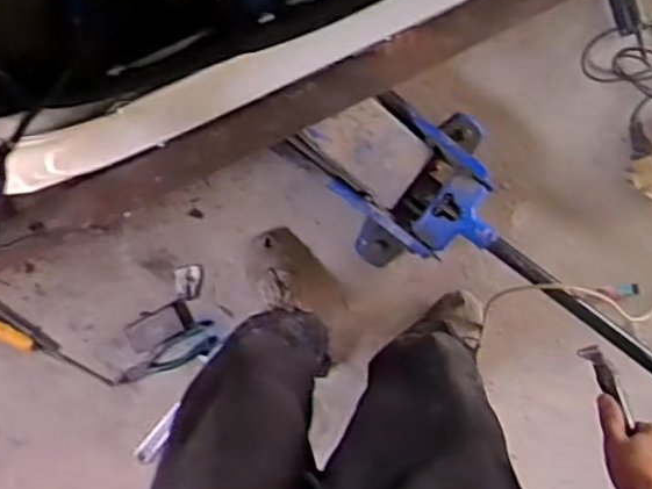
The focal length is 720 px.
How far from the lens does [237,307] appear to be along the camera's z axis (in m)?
1.357

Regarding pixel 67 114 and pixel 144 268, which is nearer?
pixel 67 114

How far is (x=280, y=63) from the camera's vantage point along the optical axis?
936 millimetres

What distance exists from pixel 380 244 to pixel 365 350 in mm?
212

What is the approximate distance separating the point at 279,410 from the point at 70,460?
2.445 feet

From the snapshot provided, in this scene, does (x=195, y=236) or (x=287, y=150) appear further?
(x=195, y=236)

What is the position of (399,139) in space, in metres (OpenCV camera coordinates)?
(0.125, -0.180, 1.204)

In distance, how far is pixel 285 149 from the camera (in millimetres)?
1244

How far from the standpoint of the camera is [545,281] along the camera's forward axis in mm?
1202

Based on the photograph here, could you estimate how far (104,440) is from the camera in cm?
143.9

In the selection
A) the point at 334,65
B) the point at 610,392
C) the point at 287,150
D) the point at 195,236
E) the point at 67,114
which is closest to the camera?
the point at 610,392

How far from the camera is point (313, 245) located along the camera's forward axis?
138.0 centimetres

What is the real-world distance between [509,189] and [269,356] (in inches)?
23.85

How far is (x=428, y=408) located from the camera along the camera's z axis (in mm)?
806

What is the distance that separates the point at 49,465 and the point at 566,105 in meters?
1.208

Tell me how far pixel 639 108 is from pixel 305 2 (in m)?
0.729

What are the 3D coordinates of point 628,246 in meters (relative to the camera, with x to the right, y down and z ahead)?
(0.581, 0.001, 1.377)

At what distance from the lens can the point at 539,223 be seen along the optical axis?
4.590 feet

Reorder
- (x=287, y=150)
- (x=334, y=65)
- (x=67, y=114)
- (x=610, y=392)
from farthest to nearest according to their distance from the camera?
1. (x=287, y=150)
2. (x=334, y=65)
3. (x=67, y=114)
4. (x=610, y=392)

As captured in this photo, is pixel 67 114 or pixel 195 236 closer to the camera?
pixel 67 114

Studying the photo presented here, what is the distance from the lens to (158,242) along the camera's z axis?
1.378 metres

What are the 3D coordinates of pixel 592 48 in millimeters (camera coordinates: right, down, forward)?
(508, -376, 1338)

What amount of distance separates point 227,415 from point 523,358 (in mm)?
851
